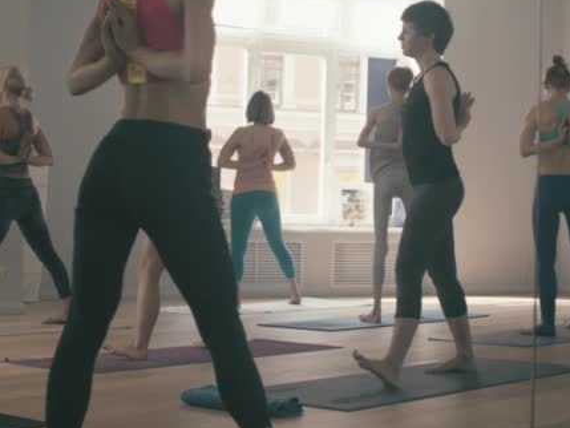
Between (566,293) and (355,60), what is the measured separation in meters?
6.26

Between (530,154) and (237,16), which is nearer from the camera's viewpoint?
(530,154)

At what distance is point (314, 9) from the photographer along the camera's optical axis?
850 centimetres

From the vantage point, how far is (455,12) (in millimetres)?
3881

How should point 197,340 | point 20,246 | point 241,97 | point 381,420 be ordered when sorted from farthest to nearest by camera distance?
point 241,97 → point 20,246 → point 197,340 → point 381,420

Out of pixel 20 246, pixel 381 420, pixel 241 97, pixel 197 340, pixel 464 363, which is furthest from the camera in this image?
pixel 241 97

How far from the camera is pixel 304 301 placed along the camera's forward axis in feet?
24.6

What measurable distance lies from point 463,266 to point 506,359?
0.53 meters

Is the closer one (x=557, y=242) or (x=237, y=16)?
(x=557, y=242)

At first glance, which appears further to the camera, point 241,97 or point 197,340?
point 241,97

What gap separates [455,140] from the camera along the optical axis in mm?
3154

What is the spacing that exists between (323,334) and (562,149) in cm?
318

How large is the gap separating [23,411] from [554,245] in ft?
4.80

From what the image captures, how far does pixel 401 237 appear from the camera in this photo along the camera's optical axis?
3259 mm

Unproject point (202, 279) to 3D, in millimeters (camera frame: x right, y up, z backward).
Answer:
(-137, -109, -1803)

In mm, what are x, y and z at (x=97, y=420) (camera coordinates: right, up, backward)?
(-479, -529, -2784)

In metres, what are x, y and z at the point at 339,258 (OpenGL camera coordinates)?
(0.42, -0.34, -8.37)

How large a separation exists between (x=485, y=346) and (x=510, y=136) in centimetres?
190

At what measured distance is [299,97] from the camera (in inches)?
346

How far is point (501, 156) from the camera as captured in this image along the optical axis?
9.94ft

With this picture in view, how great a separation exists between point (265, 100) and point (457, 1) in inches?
72.2

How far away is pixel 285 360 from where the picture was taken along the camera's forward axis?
162 inches

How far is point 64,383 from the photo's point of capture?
6.14ft
